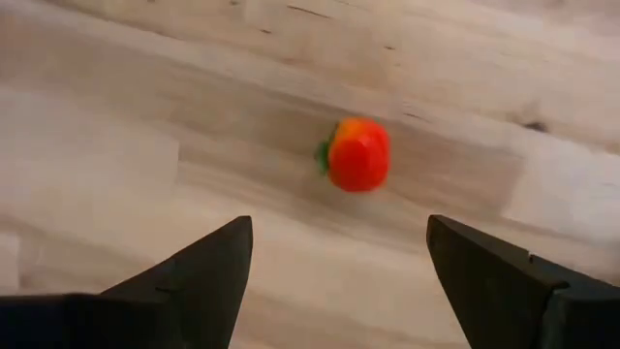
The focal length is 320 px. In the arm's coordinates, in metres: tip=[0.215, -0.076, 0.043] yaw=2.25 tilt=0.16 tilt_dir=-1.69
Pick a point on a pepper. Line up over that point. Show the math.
Pepper: pixel (354, 153)
Where the gripper would land: (349, 185)
Offset right in the picture ~ 0.001 m
Offset up in the picture ~ 0.022 m
Picture right, in the arm's axes = (cos(yaw), sin(yaw)) = (cos(2.25), sin(2.25)) = (-0.628, 0.778)
Picture up, in the arm's axes = (-sin(yaw), cos(yaw)) = (-0.778, -0.628)
Move = offset right * picture right + offset up * picture up = 0.001 * (-0.628, 0.778) + 0.022 * (-0.778, -0.628) = (-0.018, -0.013) m
Target = tip + move = (0.215, -0.076) + (-0.018, -0.013) = (0.197, -0.089) m
Distance to move = sqrt((-0.018)**2 + (-0.013)**2) = 0.022 m
Lined up before moving (within 0.02 m)? 0.022 >= 0.02, so no
